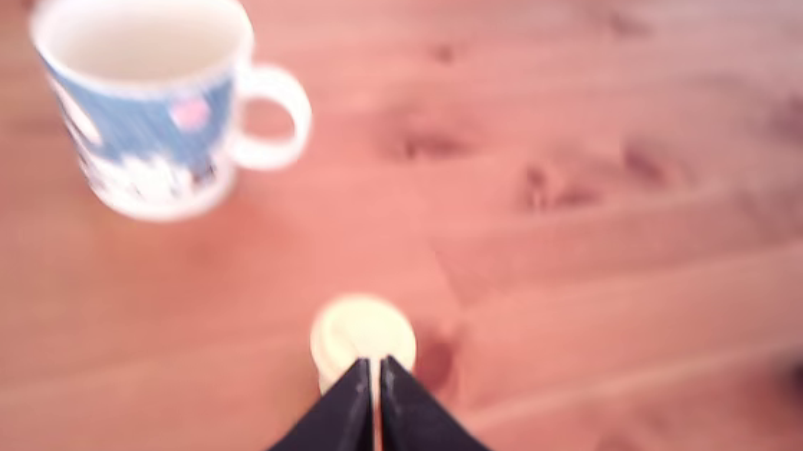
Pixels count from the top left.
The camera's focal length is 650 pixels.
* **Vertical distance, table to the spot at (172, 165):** 3.7 cm
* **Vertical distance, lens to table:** 23.8 cm
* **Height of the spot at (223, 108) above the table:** 6.1 cm
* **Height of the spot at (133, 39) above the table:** 5.2 cm
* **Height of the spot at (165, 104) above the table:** 7.4 cm
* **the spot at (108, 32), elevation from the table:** 5.9 cm
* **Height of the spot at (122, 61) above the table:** 4.4 cm
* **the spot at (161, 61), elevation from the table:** 4.1 cm
